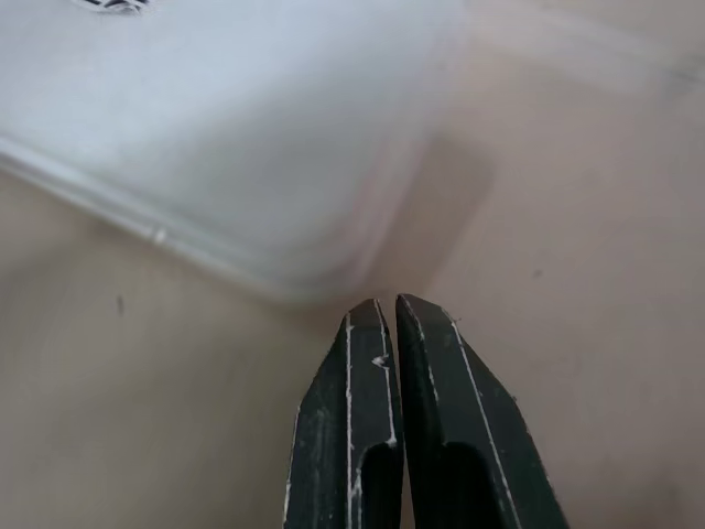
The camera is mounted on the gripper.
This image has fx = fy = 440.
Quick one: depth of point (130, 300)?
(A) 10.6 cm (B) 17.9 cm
(A) 10.6 cm
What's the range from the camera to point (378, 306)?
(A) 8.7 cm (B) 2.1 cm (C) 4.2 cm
(A) 8.7 cm
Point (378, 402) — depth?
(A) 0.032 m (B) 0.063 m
(B) 0.063 m
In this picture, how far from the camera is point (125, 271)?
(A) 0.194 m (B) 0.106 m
(B) 0.106 m
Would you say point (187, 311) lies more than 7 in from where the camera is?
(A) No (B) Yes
(A) No
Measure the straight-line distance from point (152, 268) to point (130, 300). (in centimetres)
1.1 cm
